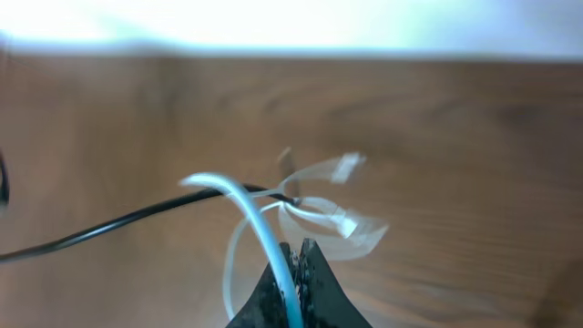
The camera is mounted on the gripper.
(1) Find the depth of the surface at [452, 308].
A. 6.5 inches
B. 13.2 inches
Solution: B. 13.2 inches
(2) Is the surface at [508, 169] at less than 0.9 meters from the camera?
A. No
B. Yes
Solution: B. Yes
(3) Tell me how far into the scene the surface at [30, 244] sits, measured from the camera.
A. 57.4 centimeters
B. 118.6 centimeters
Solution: A. 57.4 centimeters
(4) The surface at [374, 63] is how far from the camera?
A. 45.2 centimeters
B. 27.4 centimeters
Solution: A. 45.2 centimeters
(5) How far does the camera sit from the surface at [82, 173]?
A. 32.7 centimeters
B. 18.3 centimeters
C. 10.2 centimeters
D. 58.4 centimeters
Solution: D. 58.4 centimeters
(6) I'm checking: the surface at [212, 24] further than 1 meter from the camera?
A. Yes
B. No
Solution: B. No
